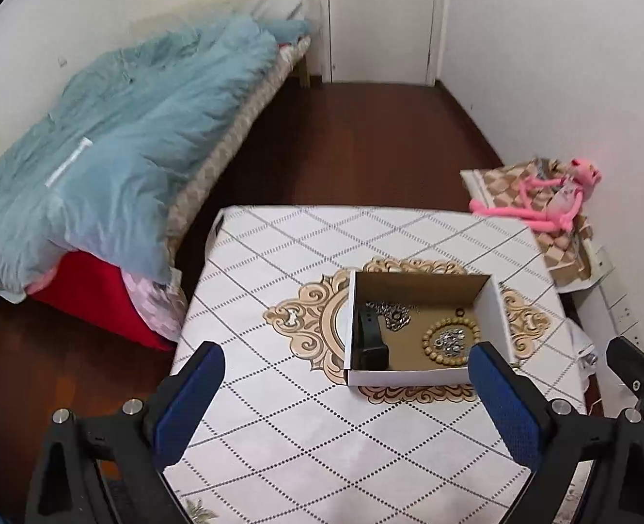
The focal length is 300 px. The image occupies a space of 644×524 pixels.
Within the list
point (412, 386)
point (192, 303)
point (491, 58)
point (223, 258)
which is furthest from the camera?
point (491, 58)

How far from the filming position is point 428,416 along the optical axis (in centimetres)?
29.3

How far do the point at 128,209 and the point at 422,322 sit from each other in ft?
1.557

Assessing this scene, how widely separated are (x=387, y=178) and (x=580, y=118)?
868 millimetres

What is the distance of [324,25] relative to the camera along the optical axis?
5.629 feet

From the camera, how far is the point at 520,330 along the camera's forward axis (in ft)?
1.122

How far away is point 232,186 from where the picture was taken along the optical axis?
1305 millimetres

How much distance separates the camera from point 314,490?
0.251 meters

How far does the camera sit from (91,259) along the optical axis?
1.459ft

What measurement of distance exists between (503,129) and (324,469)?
151.4cm

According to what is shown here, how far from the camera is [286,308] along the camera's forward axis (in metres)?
0.396

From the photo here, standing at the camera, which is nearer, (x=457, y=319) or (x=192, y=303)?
(x=457, y=319)

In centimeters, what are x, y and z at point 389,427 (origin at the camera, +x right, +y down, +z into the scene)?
(7.3, 18.6, 29.1)

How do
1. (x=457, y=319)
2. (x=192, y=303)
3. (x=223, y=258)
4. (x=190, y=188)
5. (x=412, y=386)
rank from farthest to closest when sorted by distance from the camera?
1. (x=190, y=188)
2. (x=223, y=258)
3. (x=192, y=303)
4. (x=457, y=319)
5. (x=412, y=386)

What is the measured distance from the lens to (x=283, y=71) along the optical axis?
1.183 m

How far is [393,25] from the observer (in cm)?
167.0

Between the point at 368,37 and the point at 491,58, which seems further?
the point at 368,37

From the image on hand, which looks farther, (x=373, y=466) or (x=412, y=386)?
(x=412, y=386)

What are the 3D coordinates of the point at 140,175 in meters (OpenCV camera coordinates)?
(-0.312, -0.143, 0.423)

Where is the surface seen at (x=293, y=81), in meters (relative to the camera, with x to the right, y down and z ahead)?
(-0.260, -1.471, 2.115)

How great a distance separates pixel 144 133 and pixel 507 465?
2.579 ft

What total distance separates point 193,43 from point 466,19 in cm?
170.2

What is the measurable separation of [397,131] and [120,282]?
1569 millimetres
